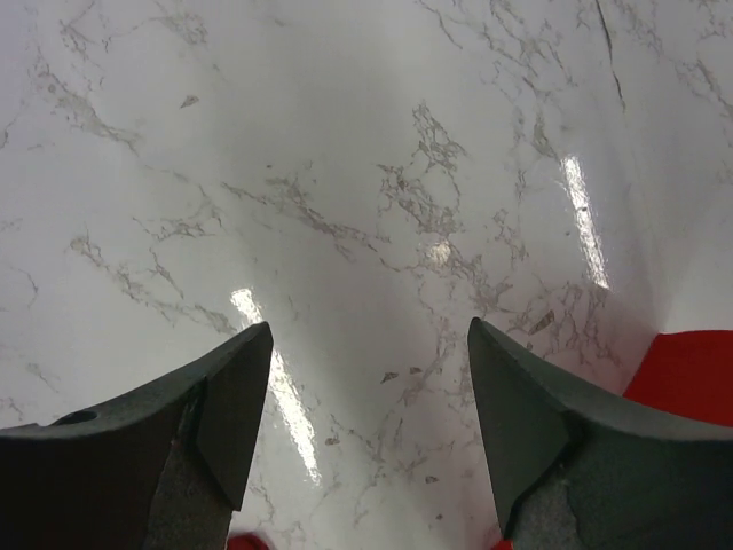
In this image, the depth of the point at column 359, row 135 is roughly 304mm.
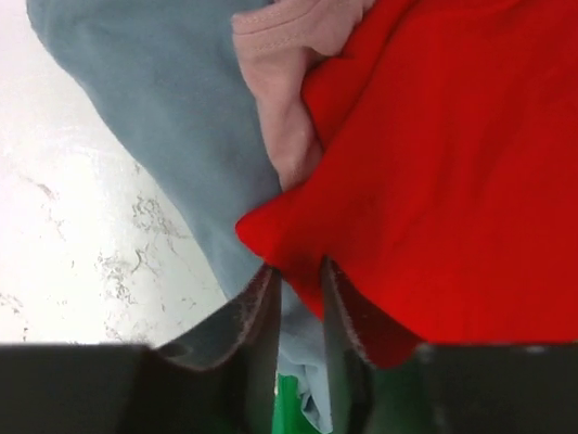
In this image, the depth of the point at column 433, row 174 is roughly 159mm.
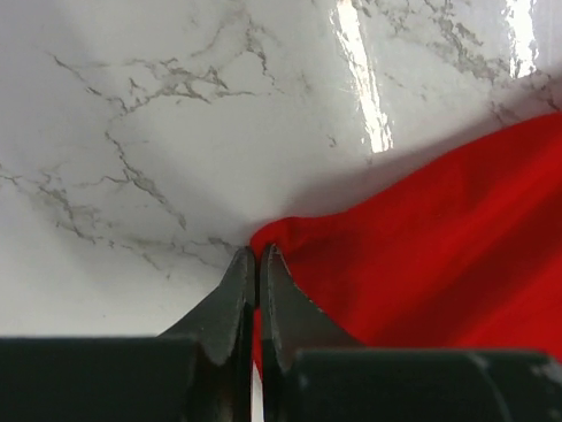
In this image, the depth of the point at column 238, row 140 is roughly 132mm.
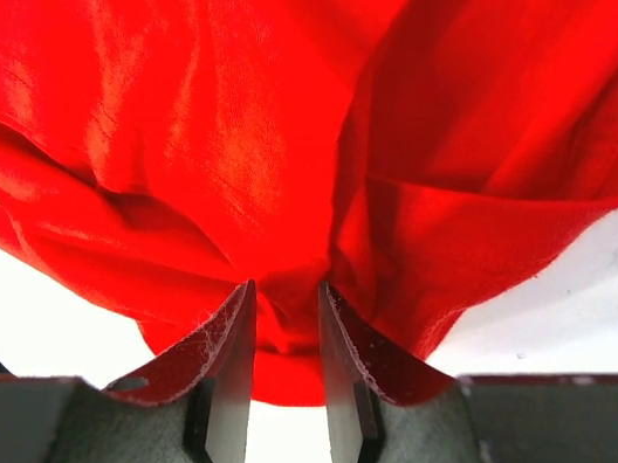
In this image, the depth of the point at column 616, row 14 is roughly 96mm.
